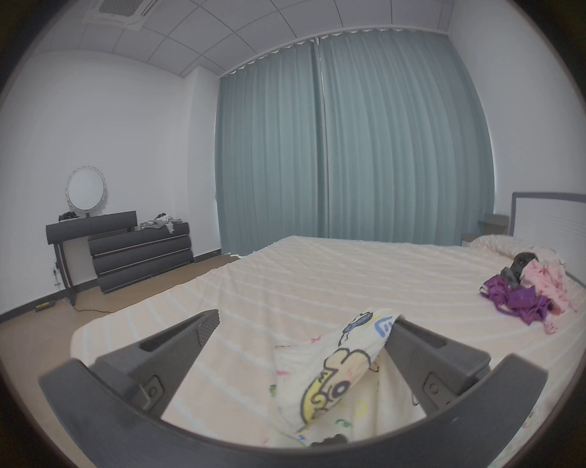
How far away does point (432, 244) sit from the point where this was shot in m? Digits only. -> 1.14
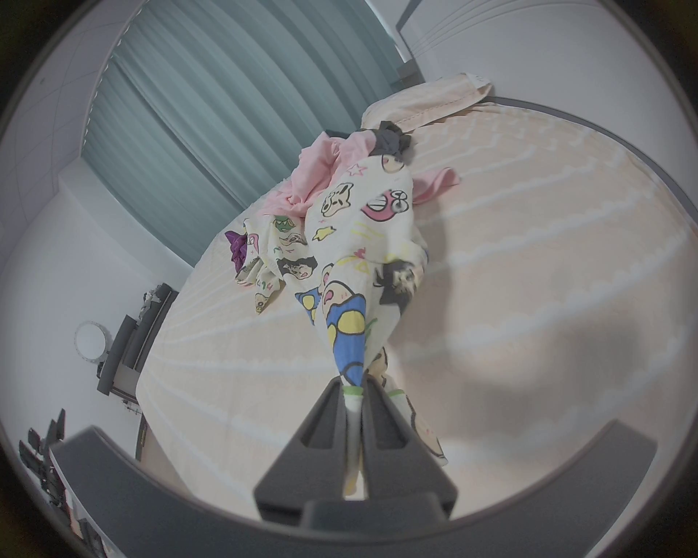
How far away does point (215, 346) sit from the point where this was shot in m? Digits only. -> 0.31
